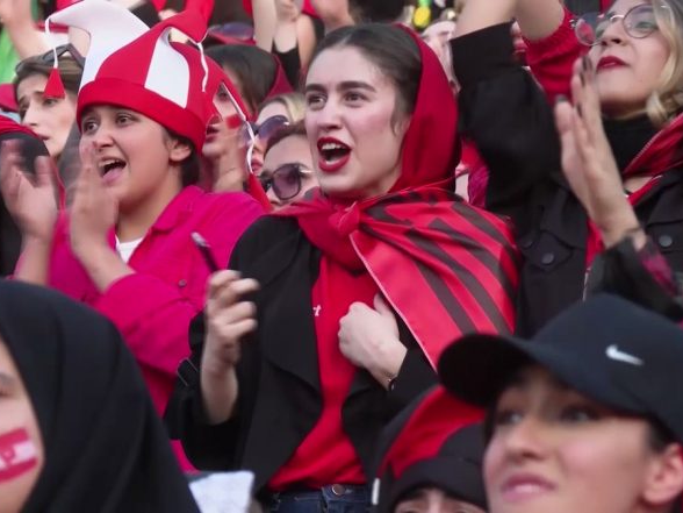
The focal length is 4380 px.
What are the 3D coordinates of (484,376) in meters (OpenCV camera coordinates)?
(0.25, 0.21, 7.65)

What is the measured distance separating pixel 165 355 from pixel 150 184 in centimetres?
121

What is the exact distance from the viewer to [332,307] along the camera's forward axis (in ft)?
35.1

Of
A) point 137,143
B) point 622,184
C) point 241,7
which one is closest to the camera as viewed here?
point 622,184

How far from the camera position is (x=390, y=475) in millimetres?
8946

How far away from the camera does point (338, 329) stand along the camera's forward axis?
34.8 feet

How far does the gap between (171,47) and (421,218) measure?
2.24 m

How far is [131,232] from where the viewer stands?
1247cm

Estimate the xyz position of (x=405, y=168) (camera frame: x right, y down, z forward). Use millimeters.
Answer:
(164, -224, 11133)

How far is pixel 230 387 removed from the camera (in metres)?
10.5

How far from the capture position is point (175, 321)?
11350 mm

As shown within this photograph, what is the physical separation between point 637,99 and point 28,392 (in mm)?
3521

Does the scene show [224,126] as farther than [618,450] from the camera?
Yes

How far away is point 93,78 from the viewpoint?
41.6 feet

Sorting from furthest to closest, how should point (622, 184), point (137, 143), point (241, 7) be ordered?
point (241, 7) > point (137, 143) > point (622, 184)

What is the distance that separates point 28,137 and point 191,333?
2.73 m

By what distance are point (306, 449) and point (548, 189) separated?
103 cm

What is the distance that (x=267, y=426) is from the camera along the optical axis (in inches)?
410

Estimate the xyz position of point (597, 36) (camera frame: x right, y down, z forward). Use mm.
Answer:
(672, -576, 11510)

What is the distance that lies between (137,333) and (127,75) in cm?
150

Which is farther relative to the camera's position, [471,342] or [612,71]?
[612,71]

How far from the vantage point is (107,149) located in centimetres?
1247

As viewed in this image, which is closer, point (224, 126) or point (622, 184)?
point (622, 184)
